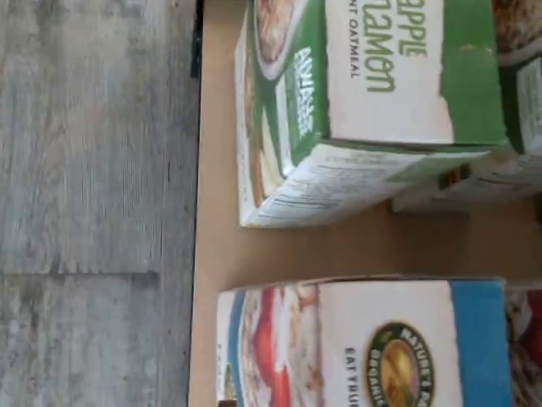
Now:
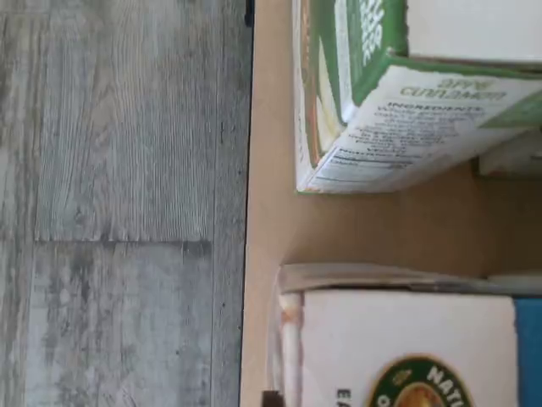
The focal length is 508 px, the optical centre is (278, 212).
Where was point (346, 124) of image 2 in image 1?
[286, 177]
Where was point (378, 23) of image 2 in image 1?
[310, 114]
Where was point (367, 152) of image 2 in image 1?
[301, 196]
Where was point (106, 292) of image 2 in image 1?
[55, 322]
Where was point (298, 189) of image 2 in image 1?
[241, 224]
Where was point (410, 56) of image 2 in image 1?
[332, 138]
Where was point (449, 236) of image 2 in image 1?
[369, 264]
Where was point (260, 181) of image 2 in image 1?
[207, 216]
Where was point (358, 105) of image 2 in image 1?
[296, 165]
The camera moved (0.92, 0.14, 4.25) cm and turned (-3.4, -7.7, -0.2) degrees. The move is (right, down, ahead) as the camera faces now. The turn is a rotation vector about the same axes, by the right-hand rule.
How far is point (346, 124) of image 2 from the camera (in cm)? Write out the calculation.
In image 1: (286, 177)
Lens distortion: small
Without the rotation = (286, 177) rotated by (3.4, 7.7, 0.2) degrees = (355, 146)
Parallax in y = 146 − 124 = 22 px
Pixels from centre = 146 − 212 = -66 px
Depth = (focal length × move down − pixels from centre × move ahead) ÷ parallax = (508 × 0.14 − (-66) × 4.25) ÷ 22 = (71.12 − (-280.5)) ÷ 22 = 351.62 ÷ 22 = 16.0 cm
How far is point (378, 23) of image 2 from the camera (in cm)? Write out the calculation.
In image 1: (310, 114)
Lens distortion: small
Without the rotation = (310, 114) rotated by (3.4, 7.7, 0.2) degrees = (381, 80)
Parallax in y = 80 − 23 = 57 px
Pixels from centre = 80 − 212 = -132 px
Depth = (focal length × move down − pixels from centre × move ahead) ÷ parallax = (508 × 0.14 − (-132) × 4.25) ÷ 57 = (71.12 − (-561)) ÷ 57 = 632.12 ÷ 57 = 11.1 cm
